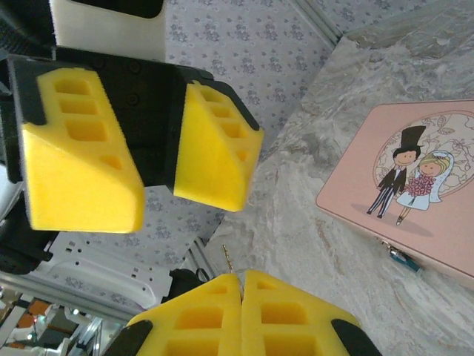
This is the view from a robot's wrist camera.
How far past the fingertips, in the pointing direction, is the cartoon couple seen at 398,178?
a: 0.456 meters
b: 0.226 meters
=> b
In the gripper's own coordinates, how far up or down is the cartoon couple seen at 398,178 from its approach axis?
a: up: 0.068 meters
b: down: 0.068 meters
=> b
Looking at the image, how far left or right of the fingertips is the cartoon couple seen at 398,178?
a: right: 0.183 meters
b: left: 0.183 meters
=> a
